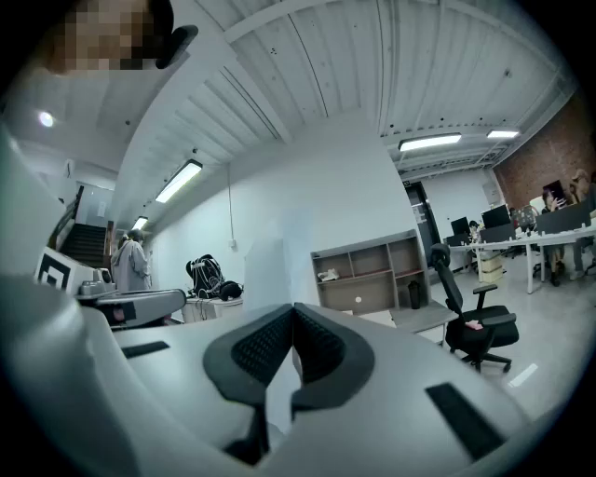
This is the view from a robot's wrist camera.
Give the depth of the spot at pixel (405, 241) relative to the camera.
101.3 centimeters
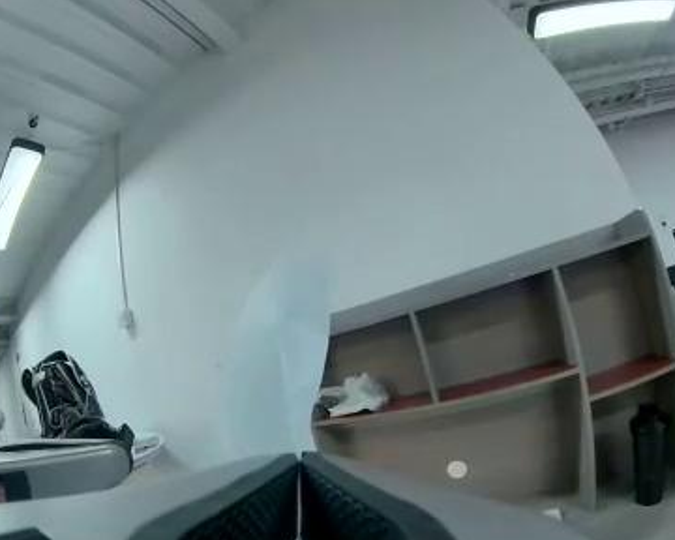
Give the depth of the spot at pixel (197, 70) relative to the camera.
129.0 centimeters
